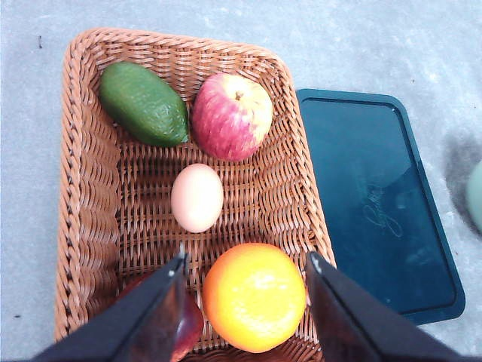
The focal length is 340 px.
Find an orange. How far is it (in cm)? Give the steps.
Pixel: (254, 296)
Edges: (228, 250), (281, 343)
Size in pixels = √((281 − 228)² + (343 − 250)²) = 107 px
Real size ≈ 7.5 cm
Depth = focal length × real size ÷ size in pixels = 340 × 7.5 ÷ 107 = 23.8 cm
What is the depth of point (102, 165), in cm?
27.7
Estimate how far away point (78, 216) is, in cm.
23.1
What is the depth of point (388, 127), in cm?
43.6
